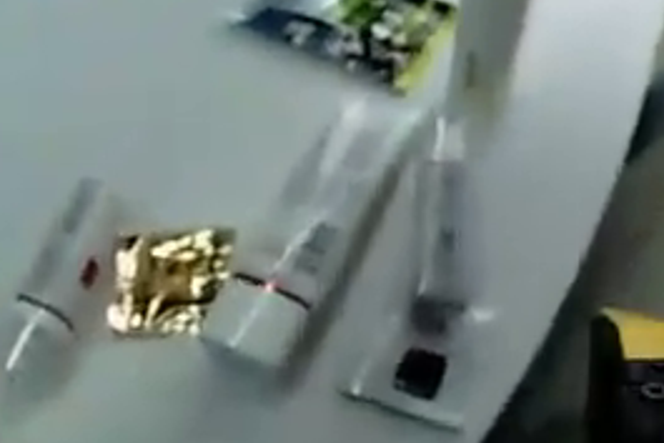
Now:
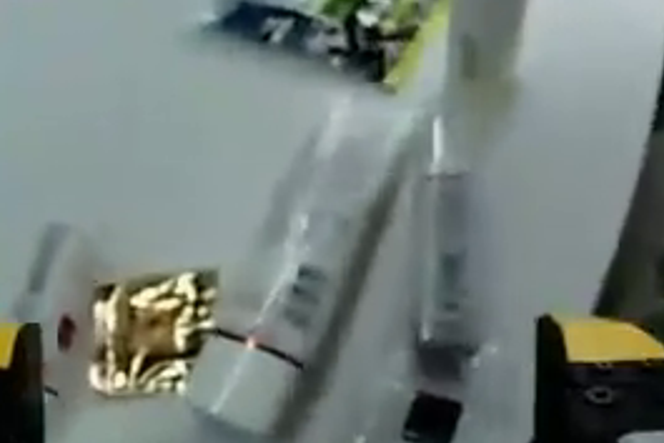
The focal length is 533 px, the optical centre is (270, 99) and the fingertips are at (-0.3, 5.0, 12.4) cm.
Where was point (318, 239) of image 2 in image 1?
[333, 203]
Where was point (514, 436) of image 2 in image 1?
[494, 393]
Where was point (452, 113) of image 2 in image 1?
[453, 116]
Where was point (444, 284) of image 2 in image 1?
[442, 253]
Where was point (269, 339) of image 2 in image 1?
[286, 283]
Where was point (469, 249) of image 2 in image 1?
[463, 230]
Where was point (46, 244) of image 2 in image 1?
[79, 194]
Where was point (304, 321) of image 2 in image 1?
[317, 272]
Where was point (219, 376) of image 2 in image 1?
[236, 316]
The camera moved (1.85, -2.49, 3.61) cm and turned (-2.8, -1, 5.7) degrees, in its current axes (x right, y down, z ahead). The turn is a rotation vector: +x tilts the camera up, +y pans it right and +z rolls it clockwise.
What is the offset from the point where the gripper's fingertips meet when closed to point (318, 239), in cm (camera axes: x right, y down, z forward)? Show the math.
Same point in image 1: (333, 203)
Lens distortion: small
With the camera's turn undone = (333, 203) rotated by (2.8, 1, -5.7) degrees = (351, 169)
Disparity in y = 169 - 239 = -70 px
Pixels from centre = 169 - 99 = 70 px
Depth = (focal length * move down - pixels from centre * move ahead) / disparity = (533 * (-2.49) - 70 * 3.61) / (-70) = (-1327.17 - 252.7) / (-70) = -1579.87 / (-70) = 22.6 cm
Right of the camera ≈ 2.1 cm
Down from the camera ≈ 6.1 cm
Offset = (right, down, depth) - fingertips = (2.1, 6.1, 22.6) - (-0.3, 5.0, 12.4) = (2.4, 1.1, 10.2) cm
Is that point where the fingertips would close? no
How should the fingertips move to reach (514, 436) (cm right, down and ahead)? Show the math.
Same point in image 1: (494, 393)
Lens distortion: too large to triangulate
Depth by eye ≈ 17.0 cm
Right of the camera ≈ 10.1 cm
Down from the camera ≈ 14.0 cm
Offset = (right, down, depth) - fingertips = (10.1, 14.0, 17.0) - (-0.3, 5.0, 12.4) = (10.4, 9.0, 4.6) cm
Is that point where the fingertips would close? no
